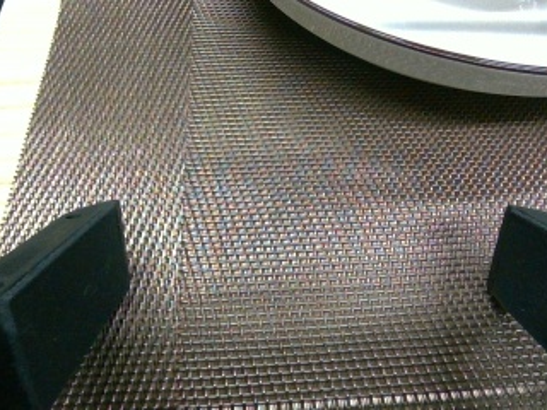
<question>Which object, the spot at pixel (x=170, y=347) or the spot at pixel (x=141, y=93), has more distance to the camera?</question>
<answer>The spot at pixel (x=141, y=93)</answer>
<question>Compute the depth of the spot at pixel (x=217, y=257) in camera coordinates.</question>
<answer>10.1 centimetres</answer>
<question>Along the viewing direction, how far away is the spot at pixel (x=166, y=221)?</question>
<answer>10.6 centimetres</answer>
<question>If I'm looking through this camera, how far away is the spot at pixel (x=23, y=248)?</question>
<answer>6.5 centimetres</answer>
<question>What's the distance from my viewpoint to the spot at pixel (x=183, y=342)?</question>
<answer>9.2 centimetres</answer>
<question>What is the depth value of the spot at pixel (x=455, y=183)?</question>
<answer>11.0 centimetres</answer>
<question>Measure the spot at pixel (x=141, y=93) to the spot at pixel (x=455, y=183), straight line.</question>
<answer>10.5 centimetres</answer>
